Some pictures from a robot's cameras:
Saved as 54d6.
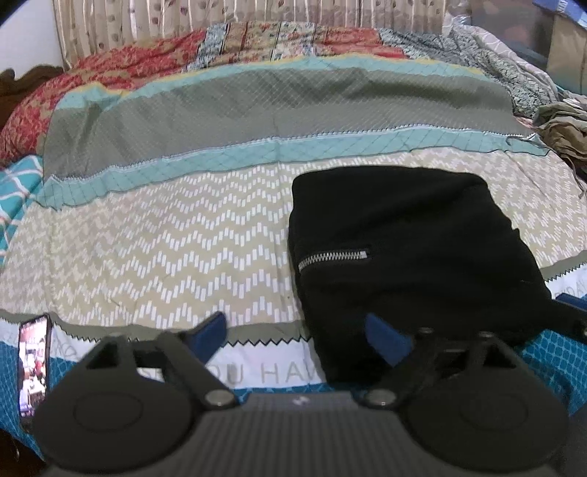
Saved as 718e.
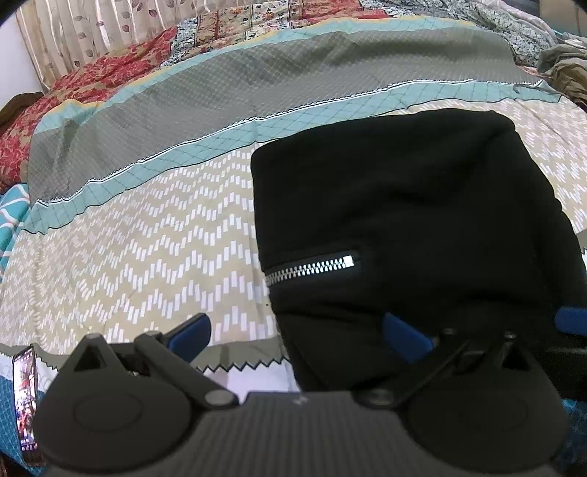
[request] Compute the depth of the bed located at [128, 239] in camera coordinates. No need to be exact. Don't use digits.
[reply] two hundred seventy-eight millimetres
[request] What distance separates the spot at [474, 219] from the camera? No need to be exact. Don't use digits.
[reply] one hundred thirty-five millimetres
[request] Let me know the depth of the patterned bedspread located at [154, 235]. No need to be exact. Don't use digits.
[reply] two hundred seventy-four millimetres
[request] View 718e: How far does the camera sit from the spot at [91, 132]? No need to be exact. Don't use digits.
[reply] four hundred seventy millimetres
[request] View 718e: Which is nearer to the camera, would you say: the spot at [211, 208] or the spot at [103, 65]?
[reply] the spot at [211, 208]
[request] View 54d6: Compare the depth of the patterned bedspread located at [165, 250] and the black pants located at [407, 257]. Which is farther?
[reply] the patterned bedspread
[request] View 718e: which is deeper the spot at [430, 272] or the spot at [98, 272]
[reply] the spot at [98, 272]
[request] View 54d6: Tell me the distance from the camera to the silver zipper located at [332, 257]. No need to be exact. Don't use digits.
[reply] two hundred twelve millimetres
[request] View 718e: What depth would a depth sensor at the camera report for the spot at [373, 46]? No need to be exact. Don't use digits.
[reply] four hundred forty-one millimetres
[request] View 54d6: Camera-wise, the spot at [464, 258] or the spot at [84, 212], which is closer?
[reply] the spot at [464, 258]
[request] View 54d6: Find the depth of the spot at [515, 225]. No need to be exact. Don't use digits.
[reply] two hundred eighty-three millimetres
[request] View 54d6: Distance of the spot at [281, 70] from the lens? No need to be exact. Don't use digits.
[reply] five hundred twenty-nine millimetres
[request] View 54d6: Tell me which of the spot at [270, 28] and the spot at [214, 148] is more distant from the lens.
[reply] the spot at [270, 28]
